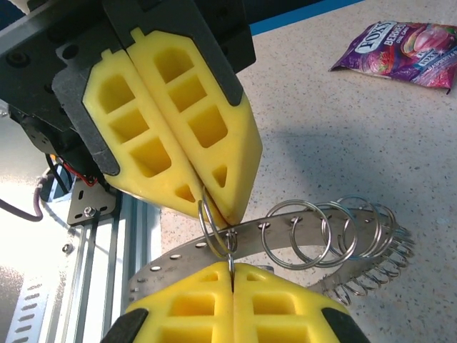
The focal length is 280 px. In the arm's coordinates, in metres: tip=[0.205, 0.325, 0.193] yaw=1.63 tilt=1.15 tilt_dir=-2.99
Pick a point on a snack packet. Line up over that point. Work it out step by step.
Snack packet: pixel (400, 53)
Where the gripper would land: below the picture
Error right in the picture ≈ 0.207 m
Error up in the picture ≈ 0.335 m
Picture right, in the arm's axes = (cos(yaw), sin(yaw)) = (cos(1.63), sin(1.63)) = (-0.059, 0.998)
Picture up, in the arm's axes = (-sin(yaw), cos(yaw)) = (-0.998, -0.059)
Move = error right × picture right + error up × picture up = 0.207 × (-0.059, 0.998) + 0.335 × (-0.998, -0.059) = (-0.347, 0.187) m
Goal = tip + move = (0.205, 0.325) + (-0.347, 0.187) = (-0.142, 0.512) m
Distance to move = √((-0.347)² + 0.187²) = 0.394 m
Already lined up (within 0.02 m)? 0.394 ≥ 0.02, so no
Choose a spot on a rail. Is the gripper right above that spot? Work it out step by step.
Rail: pixel (28, 286)
Where the gripper would land: below the picture
Error right in the picture ≈ -0.280 m
Error up in the picture ≈ 0.071 m
Picture right, in the arm's axes = (cos(yaw), sin(yaw)) = (cos(1.63), sin(1.63)) = (-0.059, 0.998)
Picture up, in the arm's axes = (-sin(yaw), cos(yaw)) = (-0.998, -0.059)
Move = error right × picture right + error up × picture up = -0.280 × (-0.059, 0.998) + 0.071 × (-0.998, -0.059) = (-0.054, -0.284) m
Goal = tip + move = (0.205, 0.325) + (-0.054, -0.284) = (0.151, 0.041) m
Distance to move = √((-0.054)² + (-0.284)²) = 0.289 m
Lined up (within 0.02 m)? 0.289 ≥ 0.02, so no
